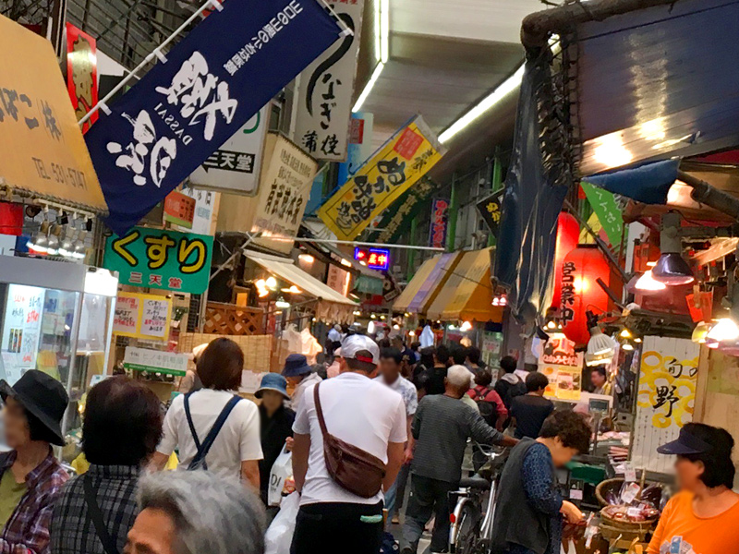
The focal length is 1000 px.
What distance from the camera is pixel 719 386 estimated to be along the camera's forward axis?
7816 millimetres

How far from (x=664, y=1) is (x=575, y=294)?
13113 millimetres

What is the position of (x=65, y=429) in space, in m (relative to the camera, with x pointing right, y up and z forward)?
(-2.32, -1.16, 7.61)

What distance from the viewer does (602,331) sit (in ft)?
52.5

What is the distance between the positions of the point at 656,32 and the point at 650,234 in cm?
771

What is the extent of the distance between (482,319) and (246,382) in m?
15.8

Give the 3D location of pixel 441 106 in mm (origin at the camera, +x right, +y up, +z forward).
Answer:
(2257, 5373, 31531)

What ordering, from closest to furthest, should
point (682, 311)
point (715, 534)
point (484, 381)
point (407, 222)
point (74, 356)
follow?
1. point (715, 534)
2. point (74, 356)
3. point (682, 311)
4. point (484, 381)
5. point (407, 222)

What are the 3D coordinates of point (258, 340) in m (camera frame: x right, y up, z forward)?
(-1.62, -0.92, 14.59)

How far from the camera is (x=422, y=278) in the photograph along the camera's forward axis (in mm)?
37594

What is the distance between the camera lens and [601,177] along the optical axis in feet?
17.7

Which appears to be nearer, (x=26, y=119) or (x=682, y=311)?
(x=26, y=119)

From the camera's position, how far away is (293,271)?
19.2 m

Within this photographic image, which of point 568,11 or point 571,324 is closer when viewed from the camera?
point 568,11

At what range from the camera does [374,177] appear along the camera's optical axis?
808 inches

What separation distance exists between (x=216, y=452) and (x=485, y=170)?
33.6 meters

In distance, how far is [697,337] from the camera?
281 inches

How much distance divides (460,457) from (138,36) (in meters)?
7.09

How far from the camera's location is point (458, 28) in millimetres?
22922

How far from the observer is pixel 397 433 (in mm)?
6090

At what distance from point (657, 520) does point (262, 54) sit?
4.78m

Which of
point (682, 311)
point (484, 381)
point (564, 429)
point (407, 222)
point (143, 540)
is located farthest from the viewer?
point (407, 222)

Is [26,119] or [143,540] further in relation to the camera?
[26,119]
